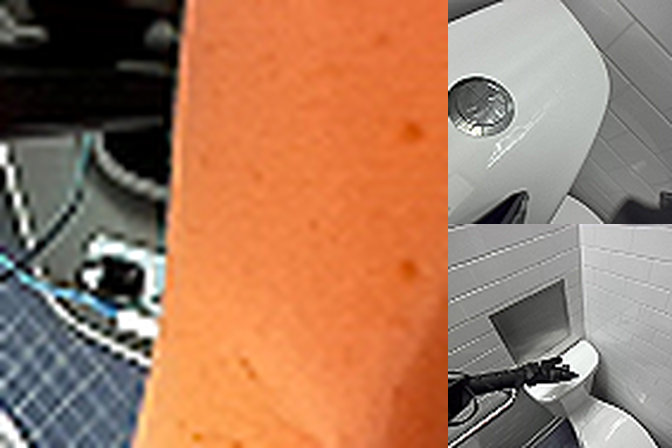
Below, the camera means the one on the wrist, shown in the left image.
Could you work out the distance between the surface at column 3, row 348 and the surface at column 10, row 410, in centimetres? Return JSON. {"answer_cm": 12}
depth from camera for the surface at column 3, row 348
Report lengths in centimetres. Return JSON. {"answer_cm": 107}
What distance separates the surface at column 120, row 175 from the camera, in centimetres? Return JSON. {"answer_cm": 44}
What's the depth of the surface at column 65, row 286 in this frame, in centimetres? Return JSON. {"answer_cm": 52}
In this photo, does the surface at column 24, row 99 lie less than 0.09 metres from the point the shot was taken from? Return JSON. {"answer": false}
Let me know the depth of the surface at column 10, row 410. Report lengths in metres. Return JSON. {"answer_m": 1.10}
